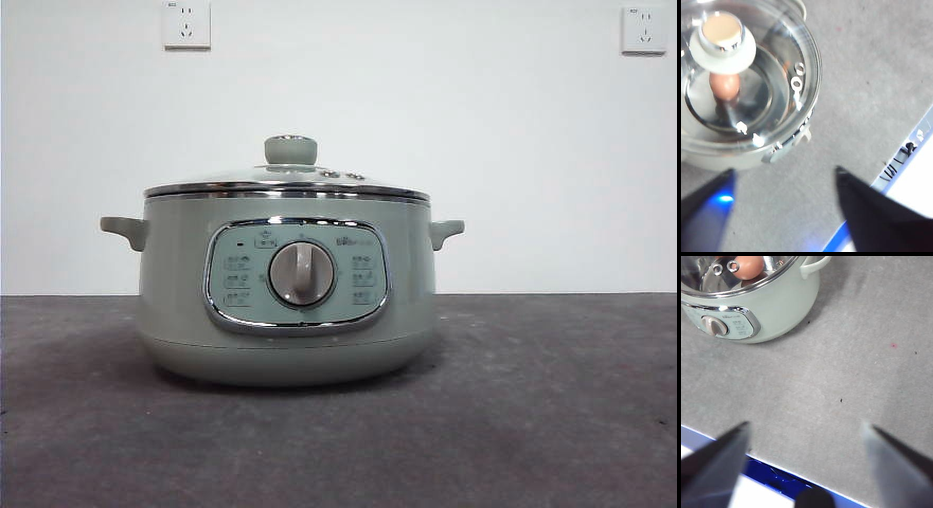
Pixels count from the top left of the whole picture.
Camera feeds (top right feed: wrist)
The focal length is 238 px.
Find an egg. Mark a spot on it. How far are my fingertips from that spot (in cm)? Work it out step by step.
Where the fingertips would meet: at (784, 174), depth ≈ 13.3 cm
Egg: at (724, 86), depth ≈ 33.0 cm
Ahead = object depth - fingertip depth = 33.0 - 13.3 = 19.7 cm
Right of the fingertips ≈ -8.3 cm
Down from the fingertips ≈ -8.1 cm
Total distance = √(ahead² + right² + down²) = √(19.7² + (-8.3)² + (-8.1)²) = 22.9 cm
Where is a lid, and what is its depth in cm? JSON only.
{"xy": [771, 63], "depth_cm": 39.6}
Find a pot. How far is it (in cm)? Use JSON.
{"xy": [692, 155], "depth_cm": 26.1}
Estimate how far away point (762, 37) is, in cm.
37.3
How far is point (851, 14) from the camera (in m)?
0.52
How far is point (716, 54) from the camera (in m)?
0.25
